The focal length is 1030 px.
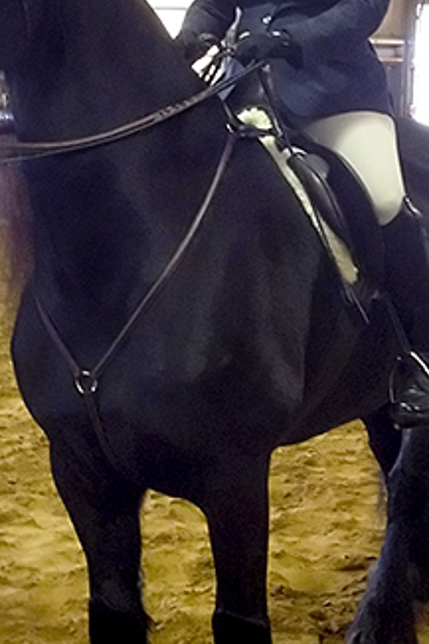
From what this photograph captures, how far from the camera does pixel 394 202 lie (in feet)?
7.71

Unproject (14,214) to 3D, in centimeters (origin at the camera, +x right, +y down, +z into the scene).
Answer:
(-39, -21, 201)

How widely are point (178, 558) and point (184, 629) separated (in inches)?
18.5

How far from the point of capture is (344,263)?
222 centimetres

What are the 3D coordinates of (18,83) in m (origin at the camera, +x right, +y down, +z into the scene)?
(-0.35, -0.43, 1.85)

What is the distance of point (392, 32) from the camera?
16789mm

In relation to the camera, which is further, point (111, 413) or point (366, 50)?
point (366, 50)

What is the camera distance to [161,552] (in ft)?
11.5

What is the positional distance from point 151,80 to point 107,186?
23 cm

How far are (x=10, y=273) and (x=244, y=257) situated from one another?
1.58 feet

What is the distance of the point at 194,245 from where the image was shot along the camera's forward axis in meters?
1.95

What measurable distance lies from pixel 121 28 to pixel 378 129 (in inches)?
29.2

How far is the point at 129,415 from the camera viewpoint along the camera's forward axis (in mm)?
1899

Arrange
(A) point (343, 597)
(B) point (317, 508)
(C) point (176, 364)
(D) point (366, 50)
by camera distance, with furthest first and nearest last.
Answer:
(B) point (317, 508) > (A) point (343, 597) > (D) point (366, 50) > (C) point (176, 364)

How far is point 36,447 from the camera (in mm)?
4618

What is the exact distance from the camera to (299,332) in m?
2.06

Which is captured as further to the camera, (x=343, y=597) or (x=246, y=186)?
(x=343, y=597)

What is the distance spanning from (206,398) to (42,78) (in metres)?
0.65

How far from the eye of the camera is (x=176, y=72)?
2.03 meters

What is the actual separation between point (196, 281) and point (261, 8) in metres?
0.79

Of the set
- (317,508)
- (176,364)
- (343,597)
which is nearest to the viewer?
(176,364)

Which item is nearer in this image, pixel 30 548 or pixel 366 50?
pixel 366 50

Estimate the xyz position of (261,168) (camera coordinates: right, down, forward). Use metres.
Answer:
(0.10, -0.31, 2.11)
